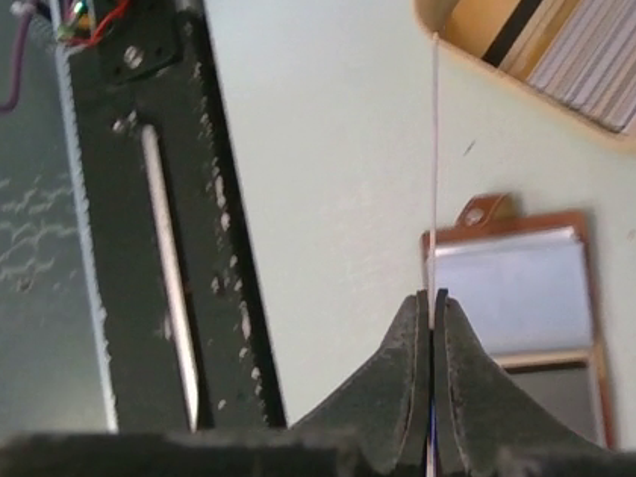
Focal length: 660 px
Based on this photo, what's the distance between the surface at x=124, y=49 and the surface at x=49, y=303? Reply in plain English. -> Roughly 8.1 inches in a straight line.
Judging from the image, how far is the surface at x=61, y=14 from the surface at x=115, y=347? Reply in plain English. -> Around 11.3 inches.
what is distance of the surface at x=567, y=355 to the camera
Reply in plain English. -> Depth: 14.2 inches.
How far is the surface at x=567, y=355 to the surface at x=464, y=155? Reply in plain English. -> Around 5.6 inches, point to point.
At what distance from the camera does the surface at x=61, y=14 appear? Reply in plain English. -> The surface at x=61, y=14 sits about 23.3 inches away.
What's the distance to the surface at x=49, y=303 from the camera position? Reply in plain English. -> 21.6 inches, roughly.
How far from the camera would you say the surface at x=100, y=377 is? Reply in plain English. -> Estimated at 20.3 inches.
Please report the distance between the lens and the surface at x=124, y=49. Reply in plain English. -> Roughly 21.4 inches.
